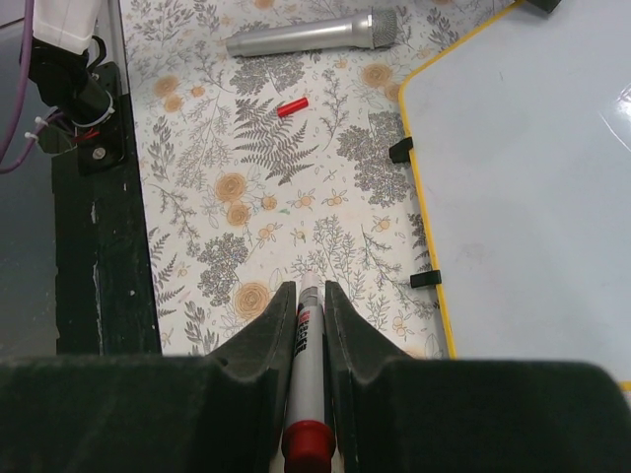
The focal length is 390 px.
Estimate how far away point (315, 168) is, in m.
0.46
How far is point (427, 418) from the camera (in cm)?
3.1
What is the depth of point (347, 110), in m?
0.49
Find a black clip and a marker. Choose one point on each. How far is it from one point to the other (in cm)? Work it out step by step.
Black clip: at (430, 278), depth ≈ 35.6 cm
Marker: at (308, 438), depth ≈ 7.3 cm
Gap in the image plane ≈ 10.7 cm
Depth gap = 35.6 − 7.3 = 28.3 cm
Straight-line distance = √(gap in the image plane² + depth gap²) = √(10.7² + 28.3²) = 30.3 cm
